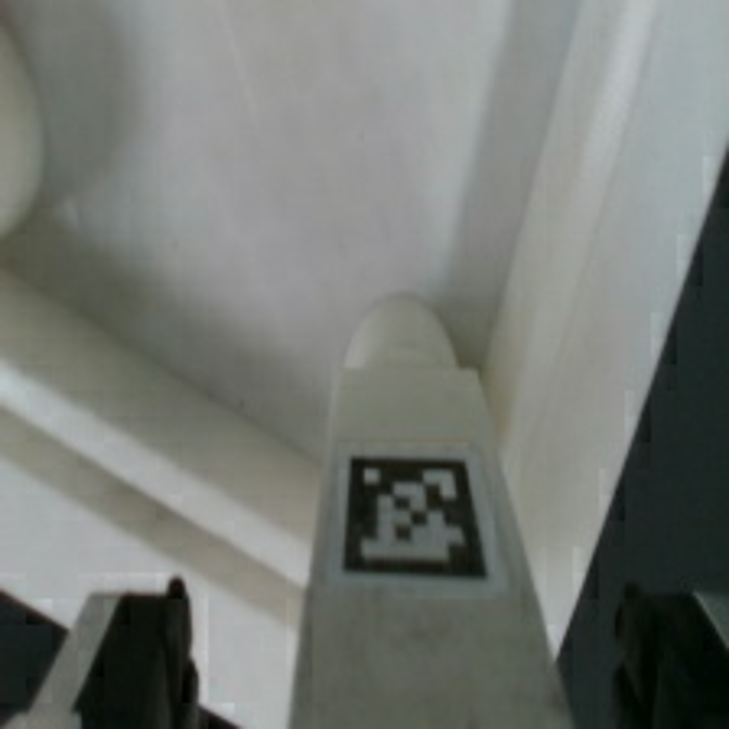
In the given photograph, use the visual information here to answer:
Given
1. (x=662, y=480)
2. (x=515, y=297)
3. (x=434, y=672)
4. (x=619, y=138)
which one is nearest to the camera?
(x=434, y=672)

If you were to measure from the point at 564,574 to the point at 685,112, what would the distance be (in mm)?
62

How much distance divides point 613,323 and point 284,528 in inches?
3.06

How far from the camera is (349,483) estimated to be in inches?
3.33

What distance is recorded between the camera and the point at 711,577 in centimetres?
15.4

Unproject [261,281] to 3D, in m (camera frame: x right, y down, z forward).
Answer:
(-0.028, -0.011, 0.135)

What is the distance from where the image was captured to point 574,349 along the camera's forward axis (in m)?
0.112

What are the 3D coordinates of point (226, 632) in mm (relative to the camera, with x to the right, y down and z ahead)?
(-34, 37, 123)

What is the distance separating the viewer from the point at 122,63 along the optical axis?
0.125 metres

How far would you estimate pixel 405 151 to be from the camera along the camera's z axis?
12.9 cm

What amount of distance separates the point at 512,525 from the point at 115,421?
8.9 cm

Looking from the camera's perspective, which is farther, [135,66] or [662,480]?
[662,480]

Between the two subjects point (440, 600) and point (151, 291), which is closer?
point (440, 600)

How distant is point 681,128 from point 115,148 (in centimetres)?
12.9

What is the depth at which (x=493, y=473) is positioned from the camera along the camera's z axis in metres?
0.087

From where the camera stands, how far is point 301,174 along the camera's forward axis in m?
0.130

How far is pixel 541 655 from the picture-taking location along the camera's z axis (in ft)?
0.205

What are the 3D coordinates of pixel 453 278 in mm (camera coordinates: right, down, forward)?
(22, -12, 135)

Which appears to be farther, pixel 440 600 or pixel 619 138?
pixel 619 138

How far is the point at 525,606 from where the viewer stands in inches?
2.66

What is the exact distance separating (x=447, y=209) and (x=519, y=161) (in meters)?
0.019

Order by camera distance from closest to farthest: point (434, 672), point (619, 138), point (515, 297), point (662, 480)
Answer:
point (434, 672) < point (619, 138) < point (515, 297) < point (662, 480)

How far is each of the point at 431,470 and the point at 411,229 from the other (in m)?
0.054
